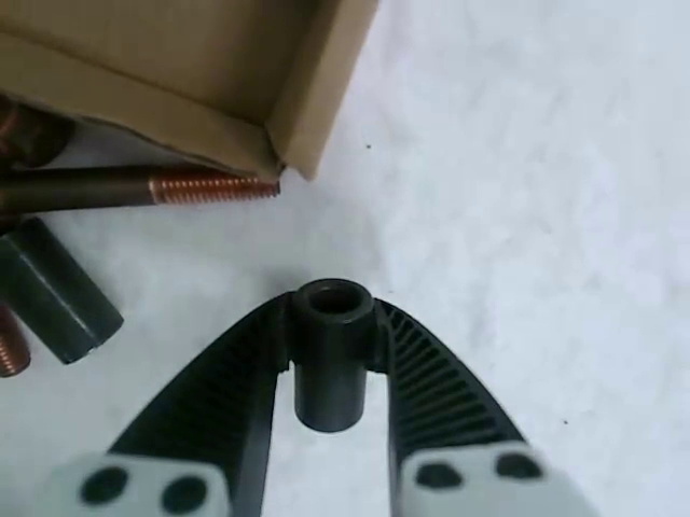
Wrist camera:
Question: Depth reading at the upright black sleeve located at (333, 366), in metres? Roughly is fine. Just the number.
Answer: 0.12

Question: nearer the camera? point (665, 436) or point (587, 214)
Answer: point (587, 214)

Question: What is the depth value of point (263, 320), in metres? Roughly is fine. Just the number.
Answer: 0.12

